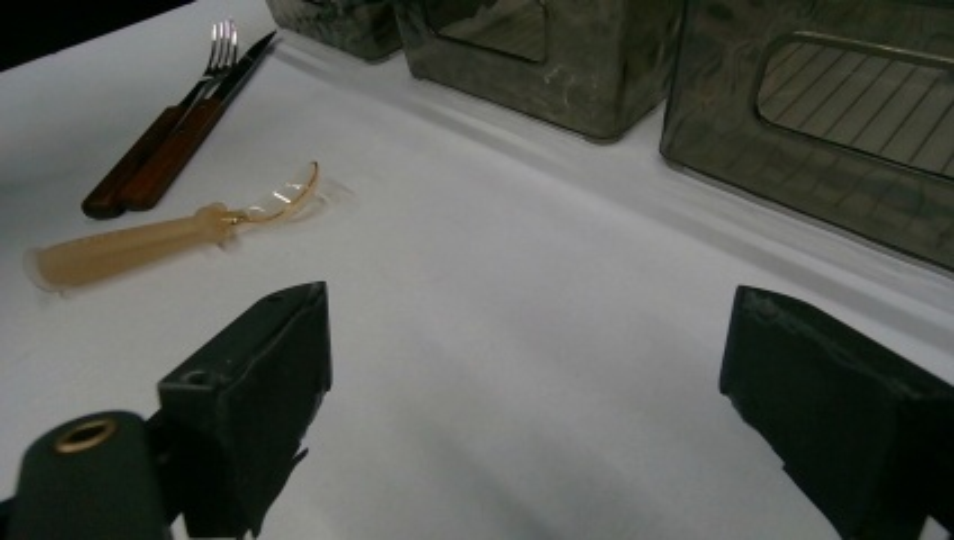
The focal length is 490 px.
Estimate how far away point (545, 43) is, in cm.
21.4
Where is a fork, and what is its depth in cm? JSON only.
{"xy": [100, 203], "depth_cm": 24.4}
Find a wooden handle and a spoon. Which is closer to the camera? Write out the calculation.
Wooden handle: pixel (145, 190), depth ≈ 24.7 cm
Spoon: pixel (82, 262), depth ≈ 20.8 cm
Compare the depths: 20.8 < 24.7
Answer: spoon
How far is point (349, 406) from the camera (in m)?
0.156
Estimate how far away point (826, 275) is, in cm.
16.1
